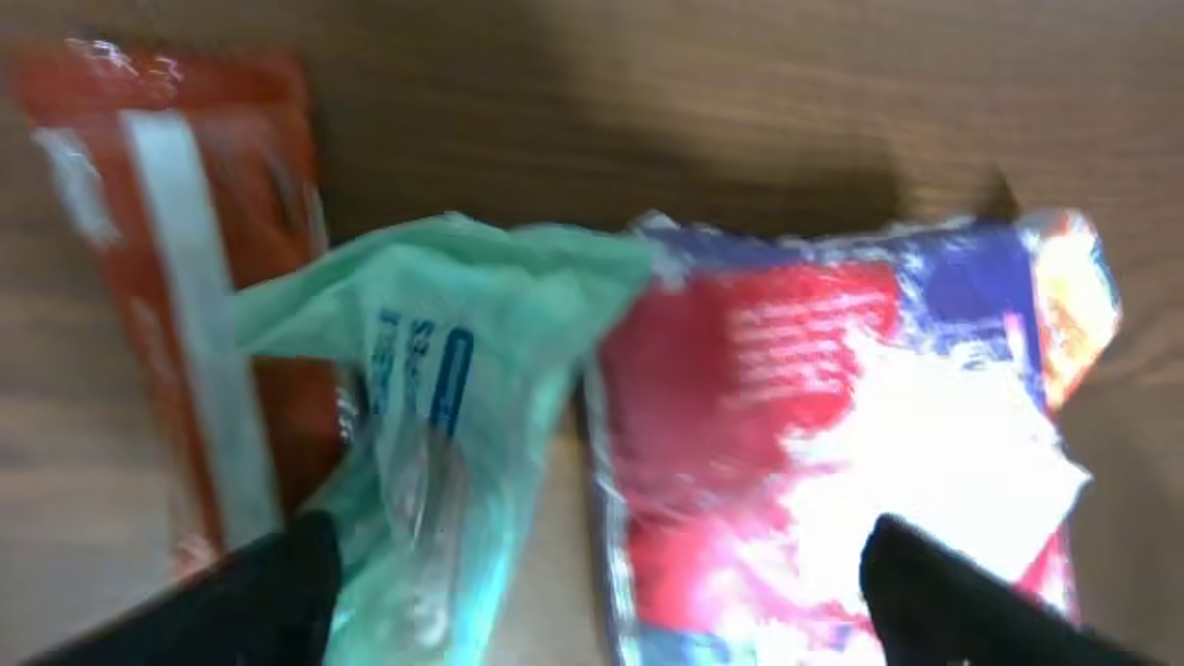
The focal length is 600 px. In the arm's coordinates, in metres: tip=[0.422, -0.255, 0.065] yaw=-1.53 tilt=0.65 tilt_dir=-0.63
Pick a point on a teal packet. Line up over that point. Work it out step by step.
Teal packet: at (457, 311)
Spot straight below the gripper: (522, 500)
Error right in the image ≈ -0.013 m
Error up in the image ≈ 0.040 m
Image right, in the arm's axes = (cos(yaw), sin(yaw)) = (cos(-1.53), sin(-1.53)) = (0.041, -0.999)
Image up, in the arm's axes = (-sin(yaw), cos(yaw)) = (0.999, 0.041)
Move = error right × image right + error up × image up = -0.013 × (0.041, -0.999) + 0.040 × (0.999, 0.041) = (0.039, 0.015) m
New position = tip + move = (0.422, -0.255) + (0.039, 0.015) = (0.461, -0.240) m
Distance to move = √(0.039² + 0.015²) = 0.042 m
Lined up before the move (within 0.02 m)? 0.042 ≥ 0.02, so no
